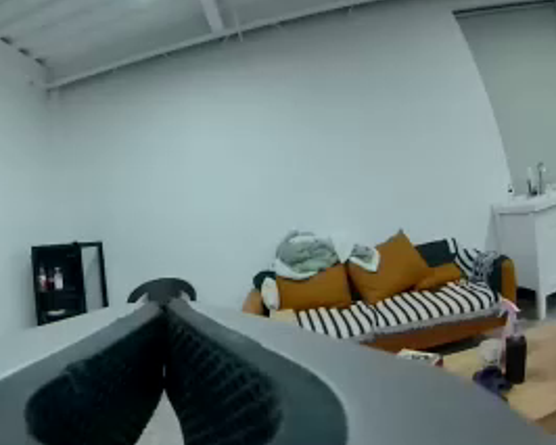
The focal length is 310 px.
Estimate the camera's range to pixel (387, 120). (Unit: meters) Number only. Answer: 2.62
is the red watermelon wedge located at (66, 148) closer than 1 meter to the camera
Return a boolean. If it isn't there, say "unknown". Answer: unknown
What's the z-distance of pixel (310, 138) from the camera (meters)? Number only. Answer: 2.62
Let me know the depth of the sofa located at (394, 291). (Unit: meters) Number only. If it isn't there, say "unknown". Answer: 2.37
